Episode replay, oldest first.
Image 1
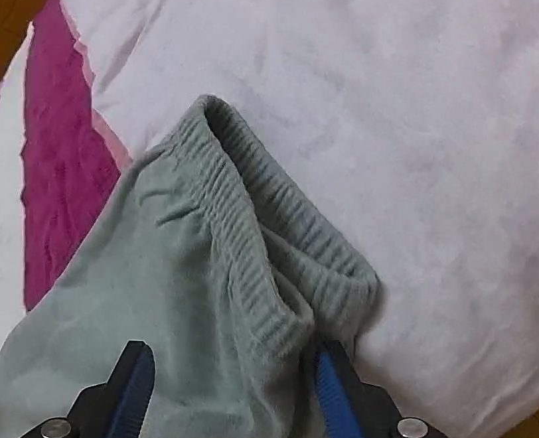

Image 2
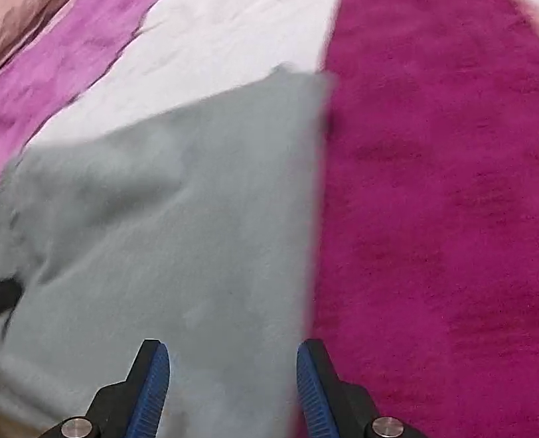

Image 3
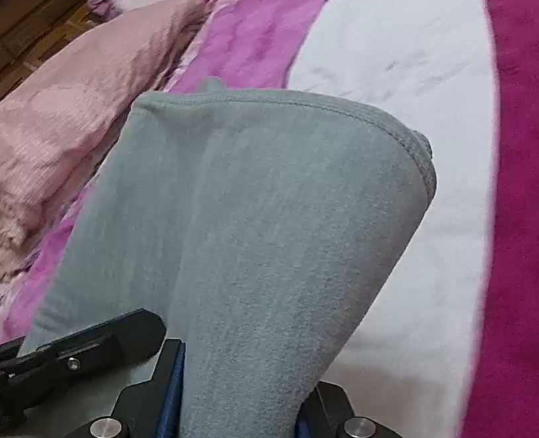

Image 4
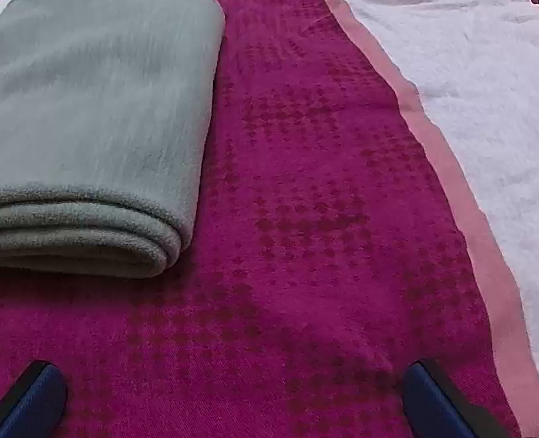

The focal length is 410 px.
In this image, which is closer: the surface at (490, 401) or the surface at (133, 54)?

the surface at (490, 401)

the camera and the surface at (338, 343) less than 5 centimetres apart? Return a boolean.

false

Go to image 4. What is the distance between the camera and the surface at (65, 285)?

Looks like 11.8 centimetres.

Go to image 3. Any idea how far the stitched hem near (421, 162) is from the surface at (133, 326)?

Somewhere around 11.0 centimetres.

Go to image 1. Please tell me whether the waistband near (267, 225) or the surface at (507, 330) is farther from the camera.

I think the waistband near (267, 225).

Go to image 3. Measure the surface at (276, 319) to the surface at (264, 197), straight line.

I get 3.5 centimetres.

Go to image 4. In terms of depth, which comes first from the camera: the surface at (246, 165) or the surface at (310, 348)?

The surface at (310, 348) is nearer the lens.

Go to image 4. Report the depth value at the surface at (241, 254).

Close to 12.2 centimetres.

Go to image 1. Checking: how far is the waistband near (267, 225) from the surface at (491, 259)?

It's about 8.0 centimetres.

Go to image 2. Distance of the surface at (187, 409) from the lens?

It's roughly 13.8 centimetres from the lens.

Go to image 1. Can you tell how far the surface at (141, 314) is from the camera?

Roughly 18.4 centimetres.

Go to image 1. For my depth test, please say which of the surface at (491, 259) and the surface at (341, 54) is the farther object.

The surface at (341, 54) is deeper.

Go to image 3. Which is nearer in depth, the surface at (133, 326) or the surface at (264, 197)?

The surface at (264, 197) is nearer the lens.

